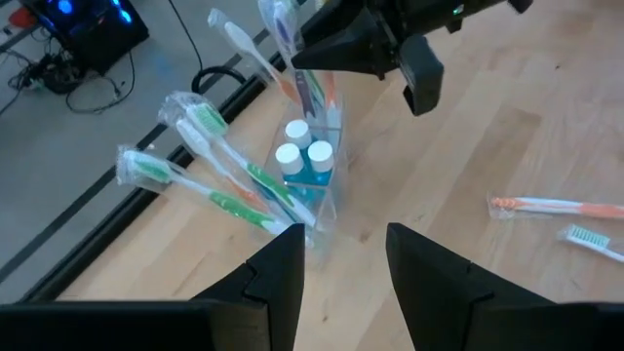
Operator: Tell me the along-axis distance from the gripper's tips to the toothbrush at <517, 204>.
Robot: around 0.200 m
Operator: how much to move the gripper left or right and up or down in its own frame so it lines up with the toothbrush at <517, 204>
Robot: right by 0.198 m; down by 0.080 m
